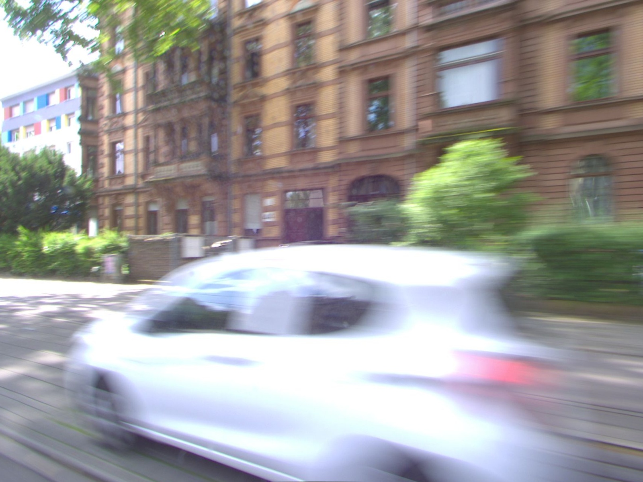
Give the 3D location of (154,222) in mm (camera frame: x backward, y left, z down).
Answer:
(-23268, 9926, -1044)

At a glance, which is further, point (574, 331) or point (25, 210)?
point (25, 210)

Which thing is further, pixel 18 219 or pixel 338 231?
pixel 18 219

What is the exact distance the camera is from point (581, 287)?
7632 millimetres

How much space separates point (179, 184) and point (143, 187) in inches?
167

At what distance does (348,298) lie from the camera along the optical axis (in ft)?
9.68

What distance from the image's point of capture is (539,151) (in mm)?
13144

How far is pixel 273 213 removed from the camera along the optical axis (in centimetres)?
1831

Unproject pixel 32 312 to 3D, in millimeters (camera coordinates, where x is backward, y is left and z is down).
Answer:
(-8038, 5999, 1430)

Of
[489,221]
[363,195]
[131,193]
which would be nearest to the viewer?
[489,221]

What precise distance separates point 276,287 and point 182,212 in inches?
833

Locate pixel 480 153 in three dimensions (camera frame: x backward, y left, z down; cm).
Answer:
(-997, -397, -209)

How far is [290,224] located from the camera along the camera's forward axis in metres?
18.1

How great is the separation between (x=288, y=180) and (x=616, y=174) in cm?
1197

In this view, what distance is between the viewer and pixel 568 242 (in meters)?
7.71

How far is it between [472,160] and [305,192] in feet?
37.1

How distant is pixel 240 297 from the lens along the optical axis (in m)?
3.37

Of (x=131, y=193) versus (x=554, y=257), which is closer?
(x=554, y=257)

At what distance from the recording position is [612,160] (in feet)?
40.8

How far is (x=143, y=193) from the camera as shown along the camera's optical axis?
22.7m

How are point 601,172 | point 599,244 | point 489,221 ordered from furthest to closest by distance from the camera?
point 601,172 → point 489,221 → point 599,244

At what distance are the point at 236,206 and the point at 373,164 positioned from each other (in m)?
7.34

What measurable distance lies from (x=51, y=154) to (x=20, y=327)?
57.5 feet
